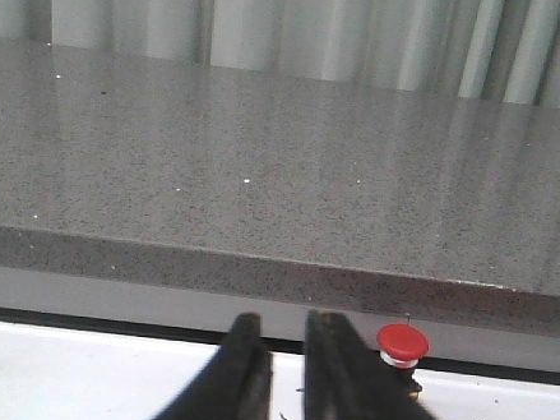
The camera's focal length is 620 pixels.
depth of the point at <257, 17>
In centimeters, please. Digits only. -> 108.0
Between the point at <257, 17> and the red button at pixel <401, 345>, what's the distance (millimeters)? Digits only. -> 765
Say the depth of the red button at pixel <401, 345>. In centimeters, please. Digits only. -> 46.2
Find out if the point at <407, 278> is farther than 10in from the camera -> Yes
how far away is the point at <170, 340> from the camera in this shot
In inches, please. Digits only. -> 22.1
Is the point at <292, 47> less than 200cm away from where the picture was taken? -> Yes
